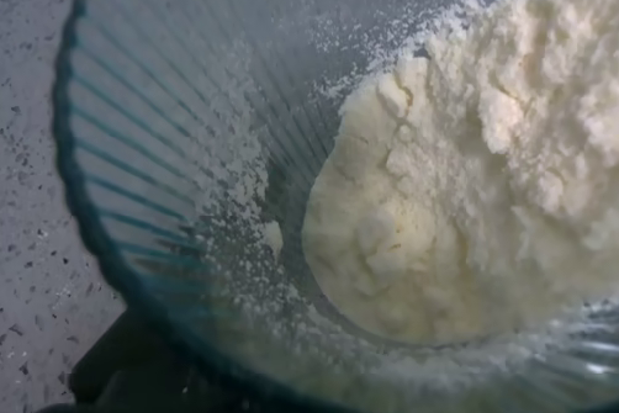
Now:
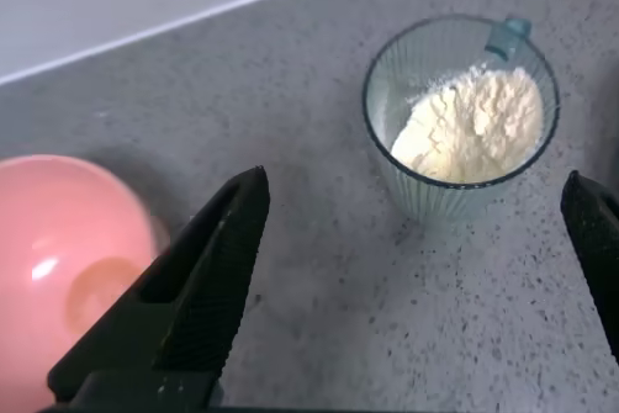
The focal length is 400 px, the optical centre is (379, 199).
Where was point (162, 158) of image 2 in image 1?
out of view
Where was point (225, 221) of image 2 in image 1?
on the gripper
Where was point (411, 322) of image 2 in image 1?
out of view
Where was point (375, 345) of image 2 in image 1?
out of view
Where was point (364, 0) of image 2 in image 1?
out of view
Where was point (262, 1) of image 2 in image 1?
out of view
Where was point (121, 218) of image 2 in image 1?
out of view
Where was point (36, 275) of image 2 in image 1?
out of view
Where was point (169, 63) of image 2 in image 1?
out of view
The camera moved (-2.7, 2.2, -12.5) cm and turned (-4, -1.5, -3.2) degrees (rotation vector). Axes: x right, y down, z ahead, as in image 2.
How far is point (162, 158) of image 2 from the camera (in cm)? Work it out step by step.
Same point in image 1: out of view, so can't triangulate
Estimated depth ≈ 28.5 cm
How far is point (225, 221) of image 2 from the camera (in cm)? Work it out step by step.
Same point in image 1: it moves with the camera, so can't triangulate
Estimated depth ≈ 9.6 cm
